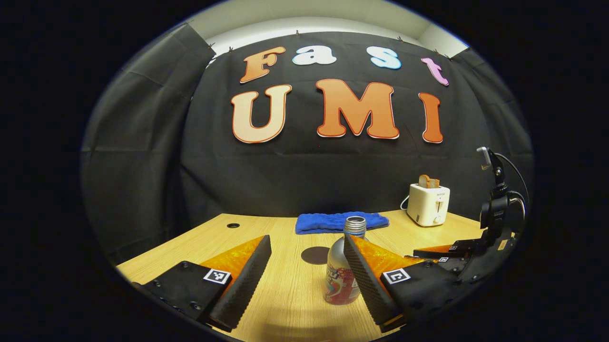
In terms of depth, which comes first from the camera: the spot at [203, 214] or the coaster at [314, 255]?
The coaster at [314, 255].

In terms of depth, which comes first from the camera: the spot at [280, 136] or the spot at [357, 234]?
The spot at [357, 234].

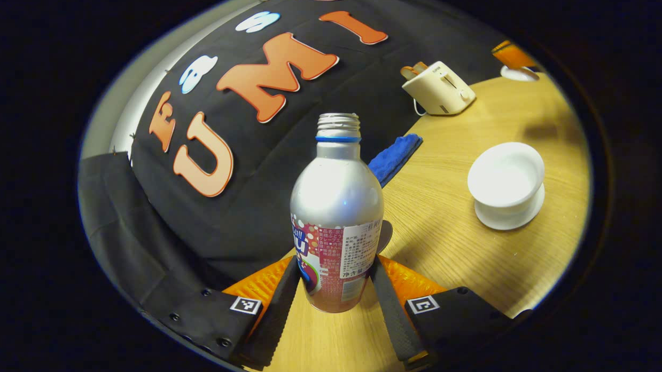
In terms of depth, which comes first from the camera: the spot at [252, 80] or the silver metal bottle at [336, 207]?
The silver metal bottle at [336, 207].

In terms of depth, which comes first from the camera: the spot at [453, 290] or the spot at [336, 290]?
The spot at [453, 290].

